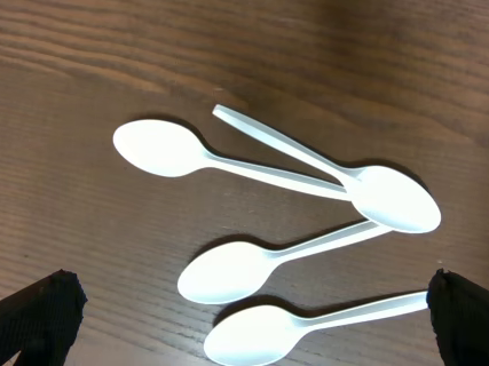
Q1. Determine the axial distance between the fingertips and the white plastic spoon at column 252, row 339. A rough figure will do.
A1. In the gripper's forward direction, the gap from the tips to the white plastic spoon at column 252, row 339 measures 0.10 meters.

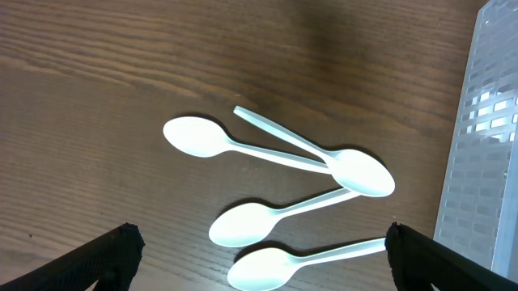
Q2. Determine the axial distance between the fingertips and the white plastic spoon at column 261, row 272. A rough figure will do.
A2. In the gripper's forward direction, the gap from the tips to the white plastic spoon at column 261, row 272 measures 0.10 meters.

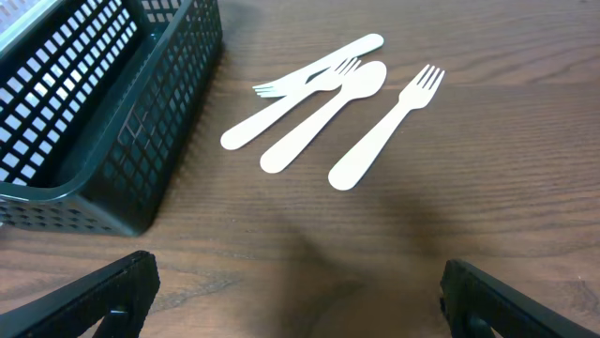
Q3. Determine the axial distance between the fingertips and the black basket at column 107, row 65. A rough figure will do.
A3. In the gripper's forward direction, the gap from the tips to the black basket at column 107, row 65 measures 0.26 meters.

